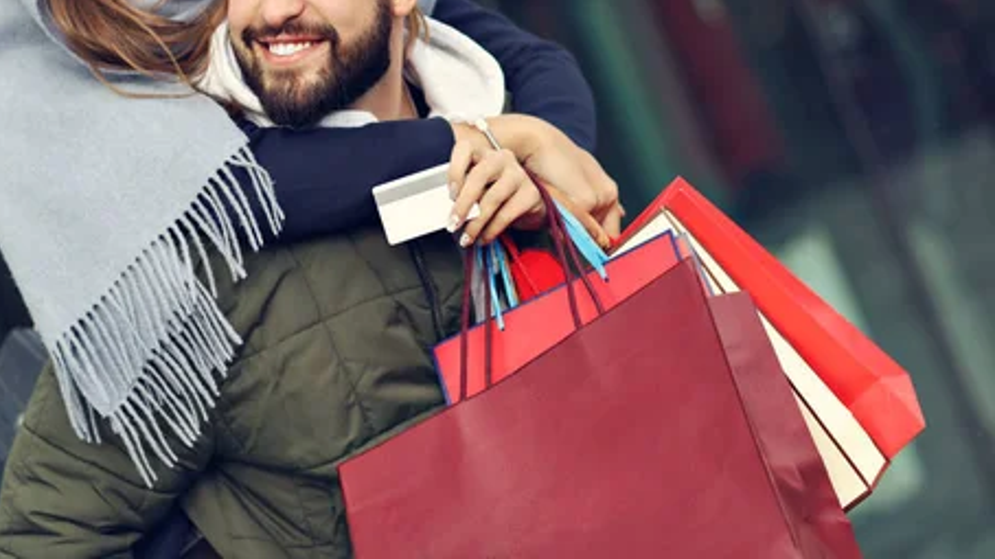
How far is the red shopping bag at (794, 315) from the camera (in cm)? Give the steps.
Edges: (650, 204), (918, 434)
Actual size ≈ 25.7 cm
Size in the image = √((918 − 650)² + (434 − 204)²) = 353 px
Focal length ≈ 3180 px
Distance from the camera = focal length × actual size / size in the image = 3180 × 25.7 / 353 = 231.5 cm
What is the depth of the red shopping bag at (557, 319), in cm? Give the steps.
Edges: (439, 377), (684, 254)
Actual size ≈ 20.0 cm
Size in the image = √((684 − 439)² + (377 − 254)²) = 274 px
Distance from the camera = focal length × actual size / size in the image = 3180 × 20.0 / 274 = 232.1 cm
